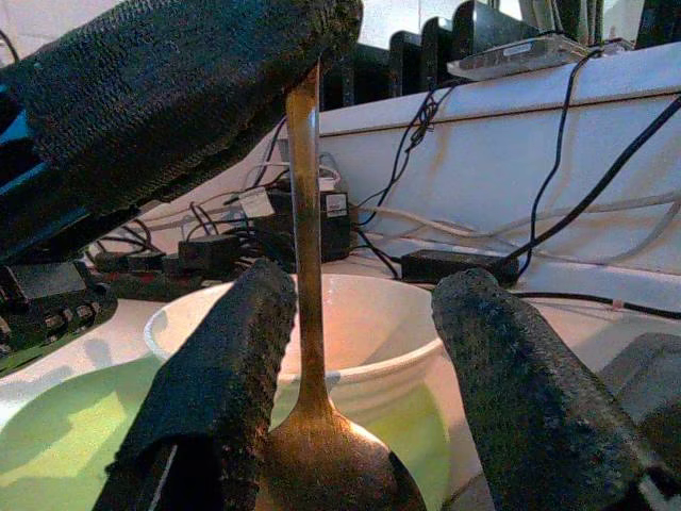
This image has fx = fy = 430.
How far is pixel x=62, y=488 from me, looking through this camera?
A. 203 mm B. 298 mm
A.
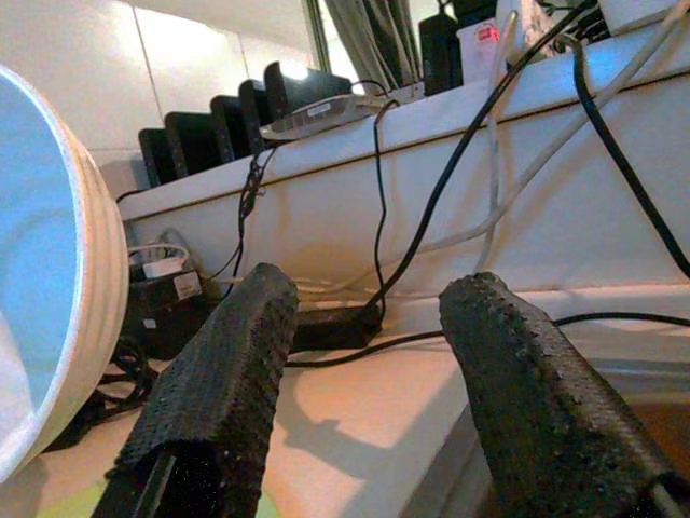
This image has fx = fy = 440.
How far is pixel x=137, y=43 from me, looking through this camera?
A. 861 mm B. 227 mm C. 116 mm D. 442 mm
A.
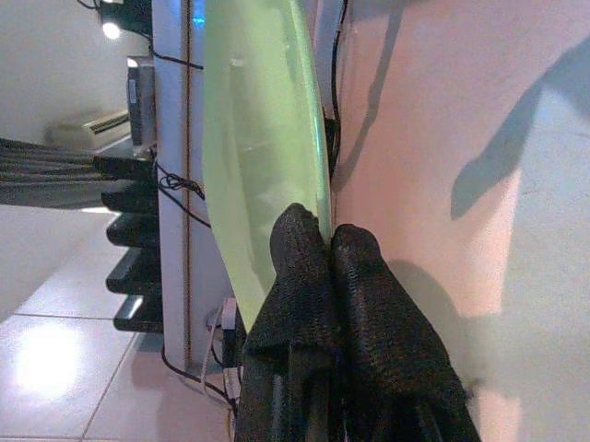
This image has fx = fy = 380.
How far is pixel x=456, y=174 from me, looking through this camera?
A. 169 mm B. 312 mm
A.
